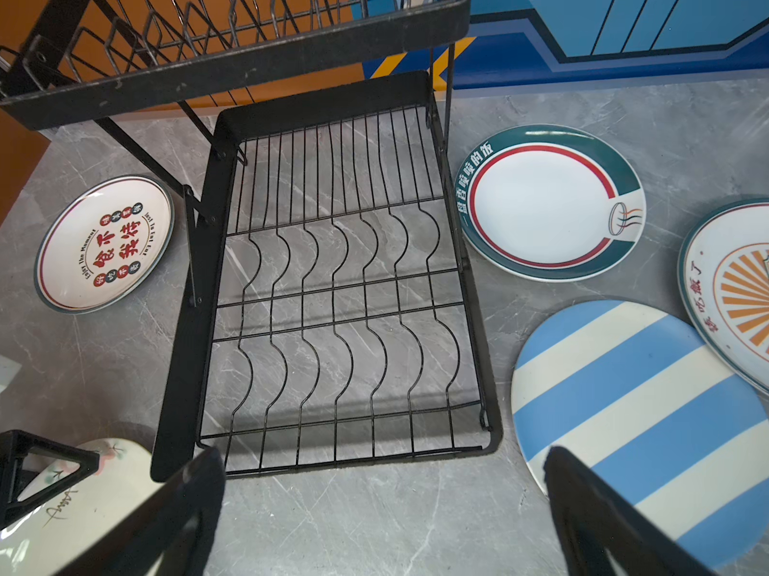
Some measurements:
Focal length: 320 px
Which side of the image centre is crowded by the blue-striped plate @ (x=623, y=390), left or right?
Right
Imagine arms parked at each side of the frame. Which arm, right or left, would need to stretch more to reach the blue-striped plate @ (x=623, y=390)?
Left
